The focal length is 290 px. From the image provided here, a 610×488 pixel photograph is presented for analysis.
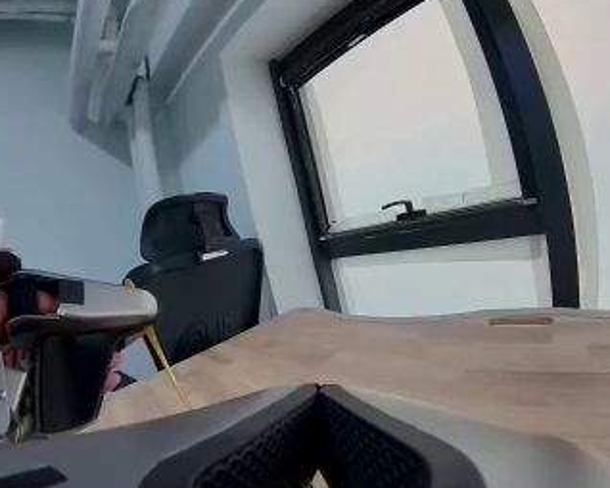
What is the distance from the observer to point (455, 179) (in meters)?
0.821

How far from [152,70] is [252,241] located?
1.136 meters

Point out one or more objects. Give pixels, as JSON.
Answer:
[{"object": "thin spoon stick", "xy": [164, 362]}]

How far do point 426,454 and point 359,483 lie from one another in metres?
0.034

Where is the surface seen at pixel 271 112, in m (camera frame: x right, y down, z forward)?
(-0.147, -0.552, 1.157)

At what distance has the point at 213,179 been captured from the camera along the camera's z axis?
1.242m

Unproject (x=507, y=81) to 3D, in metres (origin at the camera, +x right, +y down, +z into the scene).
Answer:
(0.512, -0.418, 0.582)

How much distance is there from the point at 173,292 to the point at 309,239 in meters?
0.603

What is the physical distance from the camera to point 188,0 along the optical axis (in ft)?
3.017

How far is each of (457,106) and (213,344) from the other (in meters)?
1.078

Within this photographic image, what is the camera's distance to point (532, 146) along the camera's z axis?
1.857ft

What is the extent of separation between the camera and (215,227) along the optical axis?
2.878 ft

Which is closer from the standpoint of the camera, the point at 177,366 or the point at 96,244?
the point at 177,366

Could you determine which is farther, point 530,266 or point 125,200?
point 125,200

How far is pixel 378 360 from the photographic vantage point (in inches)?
18.78

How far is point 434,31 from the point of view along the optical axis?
73.3cm

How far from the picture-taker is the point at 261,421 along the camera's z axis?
0.265 feet

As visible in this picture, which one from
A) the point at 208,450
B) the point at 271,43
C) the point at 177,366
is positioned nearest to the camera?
the point at 208,450
